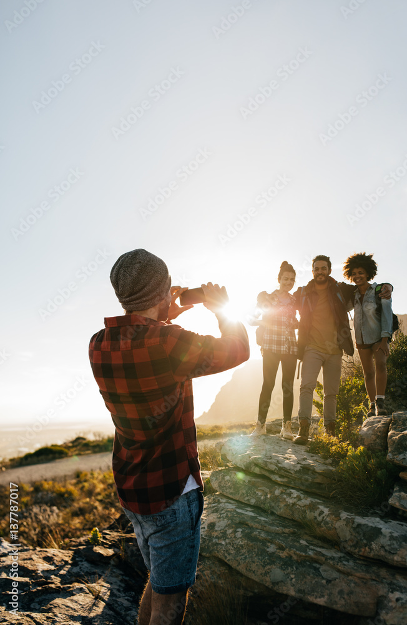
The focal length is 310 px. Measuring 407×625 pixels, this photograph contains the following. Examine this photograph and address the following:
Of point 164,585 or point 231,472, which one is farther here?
point 231,472

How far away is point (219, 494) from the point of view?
5004 mm

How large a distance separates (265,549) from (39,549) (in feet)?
14.7

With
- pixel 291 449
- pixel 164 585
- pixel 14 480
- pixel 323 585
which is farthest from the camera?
pixel 14 480

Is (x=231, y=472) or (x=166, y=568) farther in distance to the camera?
(x=231, y=472)

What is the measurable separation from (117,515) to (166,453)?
8874 mm

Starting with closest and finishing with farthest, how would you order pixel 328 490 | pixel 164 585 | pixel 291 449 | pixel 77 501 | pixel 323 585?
pixel 164 585, pixel 323 585, pixel 328 490, pixel 291 449, pixel 77 501

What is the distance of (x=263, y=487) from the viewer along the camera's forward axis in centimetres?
450

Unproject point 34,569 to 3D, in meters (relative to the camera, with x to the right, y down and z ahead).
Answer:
(-2.66, 4.03, 4.80)

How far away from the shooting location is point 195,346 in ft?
5.33

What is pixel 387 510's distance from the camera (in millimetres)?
3633

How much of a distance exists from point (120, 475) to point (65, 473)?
19.0m

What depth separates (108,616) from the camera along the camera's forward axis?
4090 millimetres

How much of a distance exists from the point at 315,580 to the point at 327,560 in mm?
230

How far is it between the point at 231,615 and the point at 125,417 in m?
3.48

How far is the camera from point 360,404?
22.0 ft

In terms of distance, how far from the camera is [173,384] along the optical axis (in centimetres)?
175

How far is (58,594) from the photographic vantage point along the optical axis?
4.35 meters

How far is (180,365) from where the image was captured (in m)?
1.65

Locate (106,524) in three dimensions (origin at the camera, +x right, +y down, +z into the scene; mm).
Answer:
(-2626, 5734, 8289)

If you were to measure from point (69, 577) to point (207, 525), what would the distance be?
2.60 meters

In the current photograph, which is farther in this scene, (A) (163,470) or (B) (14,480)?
(B) (14,480)

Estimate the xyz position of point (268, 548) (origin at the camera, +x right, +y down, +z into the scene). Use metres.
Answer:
(0.80, 2.88, 3.74)
